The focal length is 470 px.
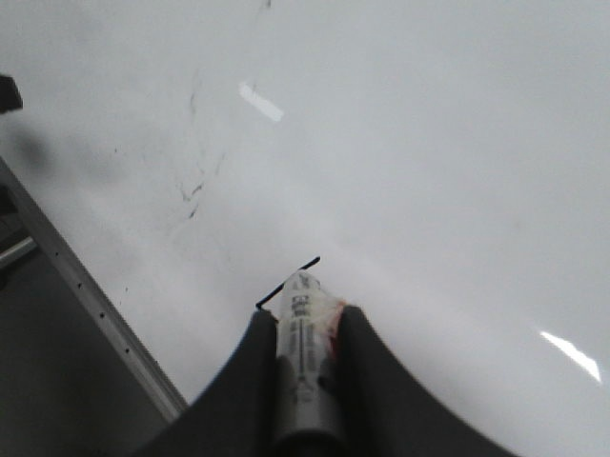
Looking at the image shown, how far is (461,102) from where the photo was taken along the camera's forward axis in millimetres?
213

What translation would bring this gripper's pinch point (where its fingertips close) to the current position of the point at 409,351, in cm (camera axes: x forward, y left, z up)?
(11.1, -4.8, -3.3)

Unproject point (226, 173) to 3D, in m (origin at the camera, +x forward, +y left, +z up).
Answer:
(0.276, 0.049, 0.027)

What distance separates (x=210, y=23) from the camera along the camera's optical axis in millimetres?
278

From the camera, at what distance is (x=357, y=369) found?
8.5 centimetres

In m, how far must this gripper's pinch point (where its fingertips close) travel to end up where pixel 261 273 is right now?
0.152

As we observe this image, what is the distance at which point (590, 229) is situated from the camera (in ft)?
0.632

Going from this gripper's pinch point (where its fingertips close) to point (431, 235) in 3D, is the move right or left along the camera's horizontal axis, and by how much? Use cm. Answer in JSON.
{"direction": "right", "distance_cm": 5.8}

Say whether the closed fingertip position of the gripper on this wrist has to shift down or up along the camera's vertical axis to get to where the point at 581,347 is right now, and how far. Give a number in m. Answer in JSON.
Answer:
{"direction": "down", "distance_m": 0.021}

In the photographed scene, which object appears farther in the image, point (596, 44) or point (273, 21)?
point (273, 21)

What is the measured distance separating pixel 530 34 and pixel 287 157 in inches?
5.05

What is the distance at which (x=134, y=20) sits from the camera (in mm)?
307

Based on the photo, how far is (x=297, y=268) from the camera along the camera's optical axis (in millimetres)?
256

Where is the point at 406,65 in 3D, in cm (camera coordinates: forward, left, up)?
(22.4, -4.7, 7.4)

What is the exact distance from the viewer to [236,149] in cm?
27.2

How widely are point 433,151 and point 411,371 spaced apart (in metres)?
0.107

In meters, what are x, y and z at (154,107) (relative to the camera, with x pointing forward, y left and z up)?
(0.302, 0.099, 0.072)

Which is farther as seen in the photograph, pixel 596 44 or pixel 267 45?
pixel 267 45

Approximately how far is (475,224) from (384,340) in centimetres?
7.3

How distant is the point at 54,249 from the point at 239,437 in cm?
33.7

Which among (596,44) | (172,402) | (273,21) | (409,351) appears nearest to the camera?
(596,44)

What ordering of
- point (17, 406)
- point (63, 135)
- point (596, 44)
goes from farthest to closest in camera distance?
1. point (17, 406)
2. point (63, 135)
3. point (596, 44)

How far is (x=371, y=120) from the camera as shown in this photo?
234 millimetres

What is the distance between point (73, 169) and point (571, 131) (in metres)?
0.316

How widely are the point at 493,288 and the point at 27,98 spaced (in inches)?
14.28

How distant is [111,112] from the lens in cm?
32.1

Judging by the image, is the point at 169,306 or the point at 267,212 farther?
the point at 169,306
